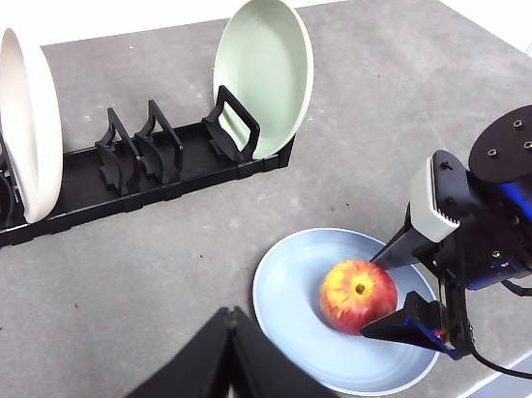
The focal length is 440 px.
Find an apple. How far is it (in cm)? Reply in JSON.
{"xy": [356, 290], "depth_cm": 42.7}
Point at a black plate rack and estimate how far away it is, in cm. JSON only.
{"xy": [124, 174], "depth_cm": 55.4}
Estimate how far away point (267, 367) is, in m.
0.091
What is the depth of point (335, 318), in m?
0.435
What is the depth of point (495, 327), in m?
0.484
